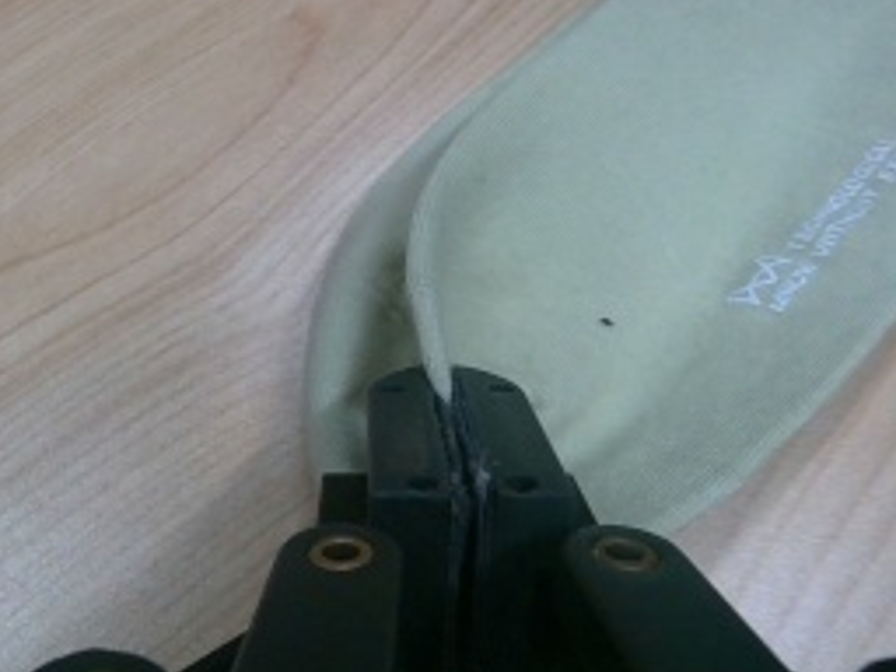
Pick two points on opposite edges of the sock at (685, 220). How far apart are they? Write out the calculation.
True span ≈ 7.9 cm
Edges: (530, 57), (841, 384)
Span in pixels = sqrt((841 - 530)^2 + (384 - 57)^2) = 451 px
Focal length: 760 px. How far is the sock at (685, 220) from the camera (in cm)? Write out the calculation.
Depth = focal length * true span / span in pixels = 760 * 7.9 / 451 = 13.3 cm
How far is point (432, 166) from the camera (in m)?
0.127
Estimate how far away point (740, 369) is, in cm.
11.2
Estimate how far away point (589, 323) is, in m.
0.113
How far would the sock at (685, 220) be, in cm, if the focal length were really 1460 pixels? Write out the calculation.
Depth = focal length * true span / span in pixels = 1460 * 7.9 / 451 = 25.6 cm
